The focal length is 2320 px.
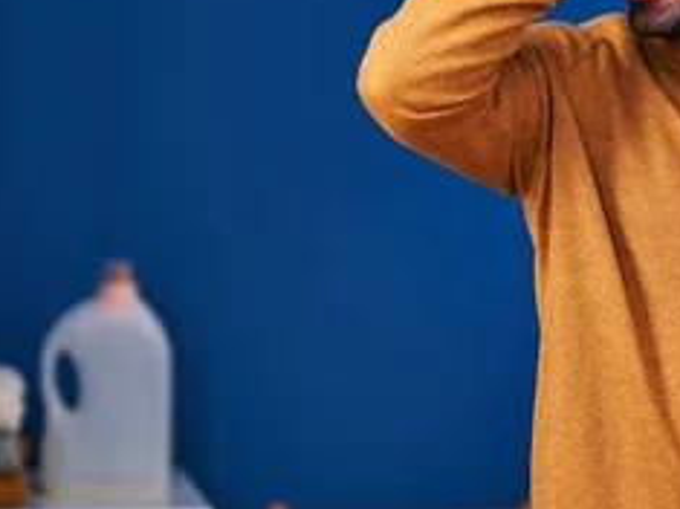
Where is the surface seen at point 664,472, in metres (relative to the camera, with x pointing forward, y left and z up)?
(1.95, -0.27, -0.18)

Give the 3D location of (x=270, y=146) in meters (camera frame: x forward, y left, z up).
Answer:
(3.68, 0.11, 0.17)

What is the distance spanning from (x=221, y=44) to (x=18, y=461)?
760mm

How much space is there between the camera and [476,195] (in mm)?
3724

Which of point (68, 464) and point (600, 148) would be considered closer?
point (600, 148)

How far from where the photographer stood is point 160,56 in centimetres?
365

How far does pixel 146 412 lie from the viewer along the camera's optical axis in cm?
345

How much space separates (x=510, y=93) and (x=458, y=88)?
0.38 ft

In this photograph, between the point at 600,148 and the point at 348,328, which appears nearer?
the point at 600,148

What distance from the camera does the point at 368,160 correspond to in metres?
3.70

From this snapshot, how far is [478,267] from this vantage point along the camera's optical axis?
3.74 metres

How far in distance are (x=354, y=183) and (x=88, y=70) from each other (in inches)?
17.8

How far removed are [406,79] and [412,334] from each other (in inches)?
73.5

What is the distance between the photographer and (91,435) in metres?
3.42

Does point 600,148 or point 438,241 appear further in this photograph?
point 438,241

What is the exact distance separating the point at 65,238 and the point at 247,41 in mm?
418

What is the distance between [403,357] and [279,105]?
450 millimetres

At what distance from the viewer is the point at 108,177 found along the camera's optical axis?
3.65 metres

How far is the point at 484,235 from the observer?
12.3 feet

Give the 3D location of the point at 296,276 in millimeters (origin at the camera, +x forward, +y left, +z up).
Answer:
(3700, 69, -34)

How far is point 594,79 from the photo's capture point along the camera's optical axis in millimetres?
2028
